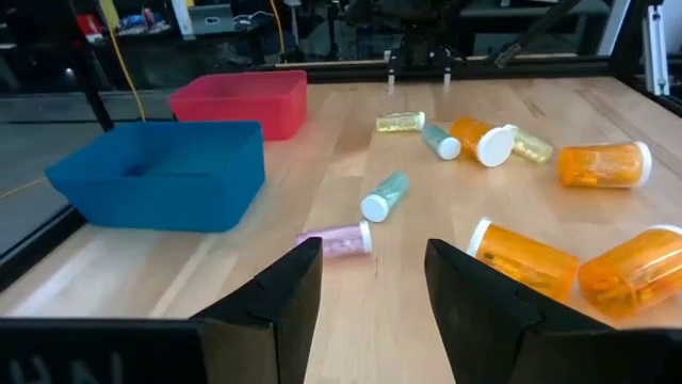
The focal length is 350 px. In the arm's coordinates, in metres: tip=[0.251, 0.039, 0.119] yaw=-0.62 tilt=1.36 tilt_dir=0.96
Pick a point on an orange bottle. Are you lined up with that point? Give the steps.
Orange bottle: at (631, 277)
Spot straight below the gripper: below the image
Offset right in the image ≈ 0.173 m
Offset up in the image ≈ 0.078 m
Image right, in the arm's axes = (cos(yaw), sin(yaw)) = (cos(-0.62), sin(-0.62)) = (0.814, -0.581)
Image up, in the arm's axes = (-sin(yaw), cos(yaw)) = (0.581, 0.814)
Move = offset right × image right + offset up × image up = 0.173 × (0.814, -0.581) + 0.078 × (0.581, 0.814) = (0.186, -0.037) m
Target = tip + move = (0.251, 0.039) + (0.186, -0.037) = (0.437, 0.002) m
Length of the move = √(0.186² + (-0.037)²) = 0.190 m
Lined up (within 0.02 m)? 0.190 ≥ 0.02, so no
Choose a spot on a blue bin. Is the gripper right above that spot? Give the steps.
Blue bin: at (143, 190)
Spot straight below the gripper: below the image
Offset right in the image ≈ -0.198 m
Offset up in the image ≈ 0.186 m
Image right, in the arm's axes = (cos(yaw), sin(yaw)) = (cos(-0.62), sin(-0.62)) = (0.814, -0.581)
Image up, in the arm's axes = (-sin(yaw), cos(yaw)) = (0.581, 0.814)
Move = offset right × image right + offset up × image up = -0.198 × (0.814, -0.581) + 0.186 × (0.581, 0.814) = (-0.053, 0.266) m
Target = tip + move = (0.251, 0.039) + (-0.053, 0.266) = (0.198, 0.305) m
Length of the move = √((-0.053)² + 0.266²) = 0.271 m
Lined up (within 0.02 m)? 0.271 ≥ 0.02, so no
